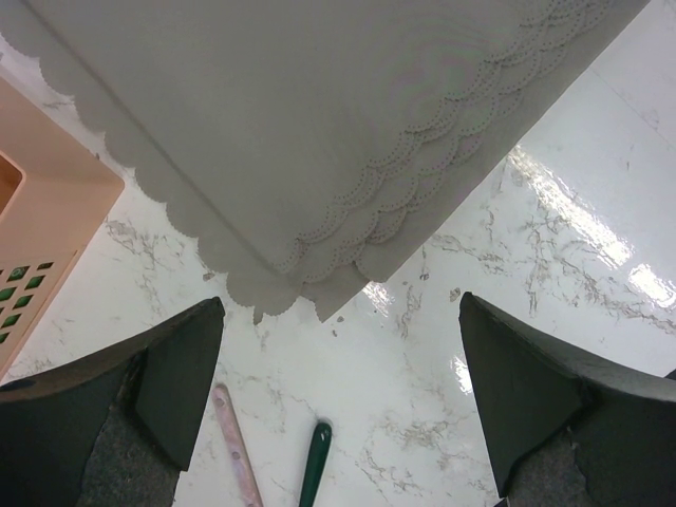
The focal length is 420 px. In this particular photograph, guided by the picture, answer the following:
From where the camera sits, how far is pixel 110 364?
0.086 metres

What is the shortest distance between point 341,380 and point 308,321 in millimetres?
52

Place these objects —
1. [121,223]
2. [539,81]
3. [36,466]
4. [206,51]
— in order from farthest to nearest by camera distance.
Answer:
1. [121,223]
2. [206,51]
3. [539,81]
4. [36,466]

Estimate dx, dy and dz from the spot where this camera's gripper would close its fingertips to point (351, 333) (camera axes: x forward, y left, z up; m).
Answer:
(0.165, -0.007, -0.041)

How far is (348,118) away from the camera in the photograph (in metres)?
0.288

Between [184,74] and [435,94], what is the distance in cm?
18.3

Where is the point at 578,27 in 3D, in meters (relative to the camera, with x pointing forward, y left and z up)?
(0.257, -0.147, 0.143)

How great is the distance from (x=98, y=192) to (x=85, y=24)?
12.8cm

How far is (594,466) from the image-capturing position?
0.228ft

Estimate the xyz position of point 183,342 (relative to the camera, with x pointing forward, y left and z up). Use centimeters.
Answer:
(11.2, 4.4, -2.4)

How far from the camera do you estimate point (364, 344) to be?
0.314 m

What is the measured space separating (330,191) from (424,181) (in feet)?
0.216

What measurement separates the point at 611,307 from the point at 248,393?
0.277 metres

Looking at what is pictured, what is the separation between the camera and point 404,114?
0.922ft

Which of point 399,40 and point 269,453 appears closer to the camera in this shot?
point 399,40

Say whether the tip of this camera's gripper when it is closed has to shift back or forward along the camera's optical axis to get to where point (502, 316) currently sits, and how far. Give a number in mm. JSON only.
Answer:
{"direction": "back", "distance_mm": 30}

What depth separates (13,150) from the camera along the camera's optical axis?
0.254m

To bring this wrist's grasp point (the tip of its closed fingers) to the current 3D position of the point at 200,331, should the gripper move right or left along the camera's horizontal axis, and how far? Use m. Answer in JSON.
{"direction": "left", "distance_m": 0.042}

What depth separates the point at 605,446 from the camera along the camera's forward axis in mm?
66

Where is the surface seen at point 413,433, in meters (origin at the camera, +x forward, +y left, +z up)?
(0.316, -0.053, -0.137)

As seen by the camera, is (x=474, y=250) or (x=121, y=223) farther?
(x=121, y=223)

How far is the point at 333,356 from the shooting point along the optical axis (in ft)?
1.046

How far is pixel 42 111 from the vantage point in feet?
1.101

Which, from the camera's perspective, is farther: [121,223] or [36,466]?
[121,223]

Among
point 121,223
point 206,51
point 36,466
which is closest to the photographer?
point 36,466

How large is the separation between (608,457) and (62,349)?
41.3 centimetres

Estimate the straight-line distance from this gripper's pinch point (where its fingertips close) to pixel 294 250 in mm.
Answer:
151
